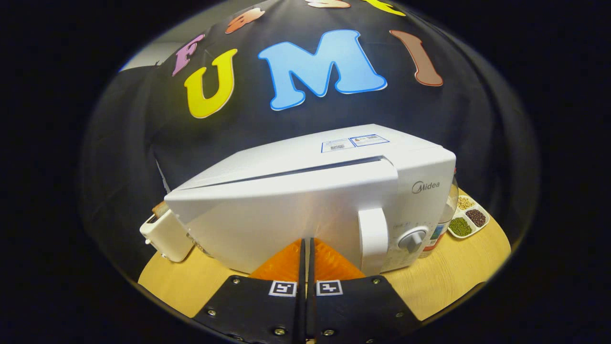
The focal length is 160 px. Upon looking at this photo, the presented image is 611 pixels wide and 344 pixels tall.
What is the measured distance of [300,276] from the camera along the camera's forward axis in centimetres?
8.0

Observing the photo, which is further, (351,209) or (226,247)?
(226,247)

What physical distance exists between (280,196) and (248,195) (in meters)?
0.029

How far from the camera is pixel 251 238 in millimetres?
152

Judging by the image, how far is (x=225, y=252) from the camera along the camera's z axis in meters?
0.192

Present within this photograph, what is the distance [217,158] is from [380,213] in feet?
1.978

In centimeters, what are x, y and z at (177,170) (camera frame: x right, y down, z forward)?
(-66.0, -4.6, 57.3)

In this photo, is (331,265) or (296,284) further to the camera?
(331,265)

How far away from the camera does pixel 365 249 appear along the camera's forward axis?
99 mm

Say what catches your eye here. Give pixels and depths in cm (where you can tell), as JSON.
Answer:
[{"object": "coloured label", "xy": [436, 235], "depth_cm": 15.9}, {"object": "white divided tray", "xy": [470, 217]}, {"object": "white toaster", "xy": [167, 234]}, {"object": "round pale wooden bench", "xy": [458, 272]}, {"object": "white microwave oven", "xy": [305, 200], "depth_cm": 11.6}, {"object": "white vertical door handle", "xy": [373, 239], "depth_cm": 9.9}]

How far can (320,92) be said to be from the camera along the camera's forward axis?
0.385m

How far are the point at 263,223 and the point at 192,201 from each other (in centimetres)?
9.1

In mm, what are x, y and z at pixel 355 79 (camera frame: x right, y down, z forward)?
(129, -321, 344)

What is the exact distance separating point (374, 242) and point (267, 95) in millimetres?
502

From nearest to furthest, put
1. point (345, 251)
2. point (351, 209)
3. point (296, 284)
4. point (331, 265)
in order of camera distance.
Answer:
point (296, 284)
point (331, 265)
point (351, 209)
point (345, 251)

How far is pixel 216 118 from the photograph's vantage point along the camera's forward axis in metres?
0.459

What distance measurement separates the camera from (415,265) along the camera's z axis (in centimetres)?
18.8

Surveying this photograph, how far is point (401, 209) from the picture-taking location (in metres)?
0.116
